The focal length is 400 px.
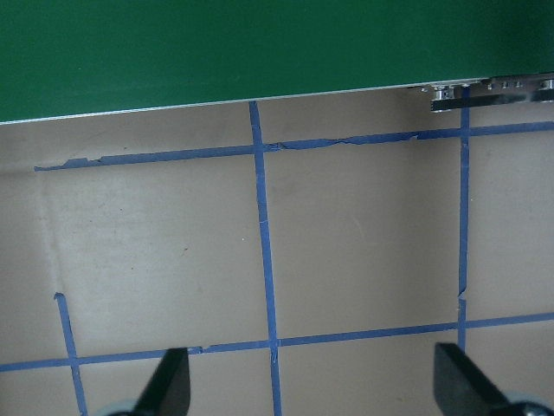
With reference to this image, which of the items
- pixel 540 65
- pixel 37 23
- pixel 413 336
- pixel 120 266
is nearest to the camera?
pixel 37 23

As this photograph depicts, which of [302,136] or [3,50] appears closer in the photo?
[3,50]

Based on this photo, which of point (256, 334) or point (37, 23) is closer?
point (37, 23)

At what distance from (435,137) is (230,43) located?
0.254 metres

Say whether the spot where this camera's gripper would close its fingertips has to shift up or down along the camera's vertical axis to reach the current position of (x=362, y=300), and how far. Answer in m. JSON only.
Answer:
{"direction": "down", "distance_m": 0.056}

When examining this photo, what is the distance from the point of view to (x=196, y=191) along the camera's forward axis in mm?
462

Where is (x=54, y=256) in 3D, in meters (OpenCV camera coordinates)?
(-0.262, 0.057, 0.468)

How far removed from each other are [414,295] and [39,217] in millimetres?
453

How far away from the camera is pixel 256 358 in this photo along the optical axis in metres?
0.505

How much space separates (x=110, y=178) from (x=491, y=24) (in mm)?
418

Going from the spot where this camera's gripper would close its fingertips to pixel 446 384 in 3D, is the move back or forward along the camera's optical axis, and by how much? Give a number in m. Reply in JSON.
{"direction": "back", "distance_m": 0.026}

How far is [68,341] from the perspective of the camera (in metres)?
0.489

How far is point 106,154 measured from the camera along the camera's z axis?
449mm

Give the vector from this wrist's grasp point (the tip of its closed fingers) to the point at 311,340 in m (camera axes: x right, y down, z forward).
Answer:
(0.029, 0.107, 0.343)

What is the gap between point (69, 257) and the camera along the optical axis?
0.469 m

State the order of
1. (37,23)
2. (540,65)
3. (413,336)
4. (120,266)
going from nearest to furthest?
(37,23) < (540,65) < (120,266) < (413,336)

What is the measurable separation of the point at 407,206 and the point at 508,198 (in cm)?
12.3

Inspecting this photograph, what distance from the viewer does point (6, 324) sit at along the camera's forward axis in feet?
1.577

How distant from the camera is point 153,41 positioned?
14.18 inches

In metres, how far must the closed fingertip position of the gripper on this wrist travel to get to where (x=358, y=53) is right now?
0.295

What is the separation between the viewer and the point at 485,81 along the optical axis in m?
0.383

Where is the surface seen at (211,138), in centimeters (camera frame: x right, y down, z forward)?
(-7.5, -7.8, 45.1)

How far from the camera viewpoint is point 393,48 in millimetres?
370

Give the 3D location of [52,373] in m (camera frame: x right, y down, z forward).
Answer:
(-0.281, 0.206, 0.497)

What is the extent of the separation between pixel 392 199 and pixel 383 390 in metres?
0.250

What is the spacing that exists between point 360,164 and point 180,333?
29.8 centimetres

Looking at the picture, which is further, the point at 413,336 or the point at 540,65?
the point at 413,336
